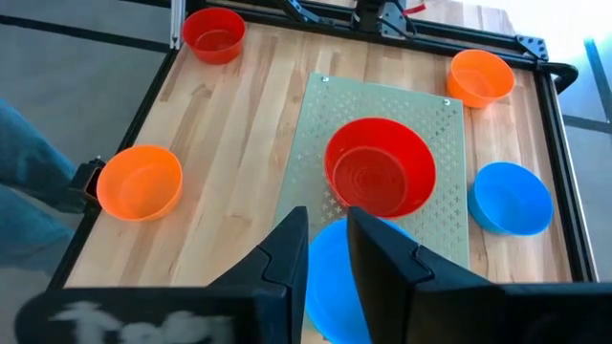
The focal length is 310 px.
### Is the blue bowl near x=509, y=195 less wide than 6.2 in?
yes

### To place the top orange bowl near x=481, y=76 at the blue bowl near x=509, y=195, would a person move it down or up in the picture?
down

### Is the top orange bowl near x=481, y=76 narrow enough to fit in a gripper that opens to 2.4 in?
no

